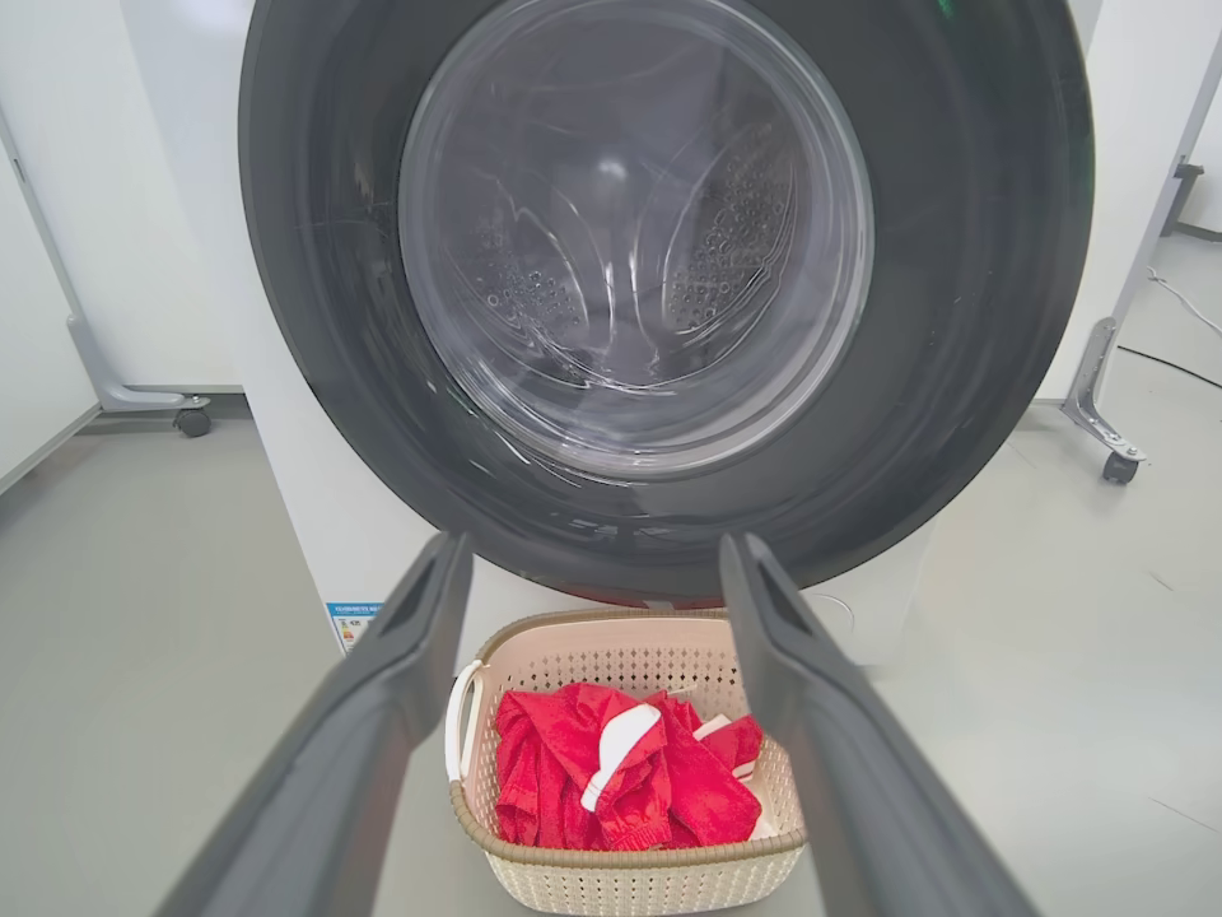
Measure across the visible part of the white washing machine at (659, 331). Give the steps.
Physical span ≈ 51.4 cm
Endpoints: (227, 331), (1062, 331)
Span in pixels = 1062 − 227 = 835 px
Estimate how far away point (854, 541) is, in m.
0.407
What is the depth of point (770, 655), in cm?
7.8
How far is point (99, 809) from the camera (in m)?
0.543
